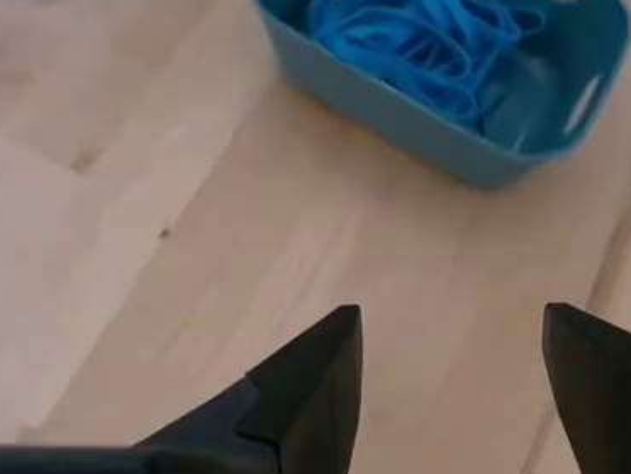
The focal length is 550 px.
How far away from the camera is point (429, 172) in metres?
0.27

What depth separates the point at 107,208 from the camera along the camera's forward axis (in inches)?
10.32

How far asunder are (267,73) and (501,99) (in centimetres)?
11.9

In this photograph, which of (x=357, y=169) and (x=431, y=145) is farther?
(x=357, y=169)

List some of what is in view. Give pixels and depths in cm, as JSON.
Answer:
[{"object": "blue basket", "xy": [438, 55], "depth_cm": 25.6}]

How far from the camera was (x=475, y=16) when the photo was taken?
26.1 centimetres

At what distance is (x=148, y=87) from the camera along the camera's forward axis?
0.28m

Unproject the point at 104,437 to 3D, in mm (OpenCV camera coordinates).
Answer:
(-84, 81, 236)

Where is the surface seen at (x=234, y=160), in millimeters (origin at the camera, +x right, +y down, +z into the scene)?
(-37, -36, 268)

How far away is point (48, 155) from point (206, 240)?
82 mm

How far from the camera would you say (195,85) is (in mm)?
279

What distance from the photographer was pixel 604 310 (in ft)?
0.81

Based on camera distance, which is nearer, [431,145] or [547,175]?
[431,145]

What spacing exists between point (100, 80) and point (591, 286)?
0.26 metres

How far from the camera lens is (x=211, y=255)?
256 mm

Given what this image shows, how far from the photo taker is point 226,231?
259 mm

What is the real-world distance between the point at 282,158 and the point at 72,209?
3.75 inches
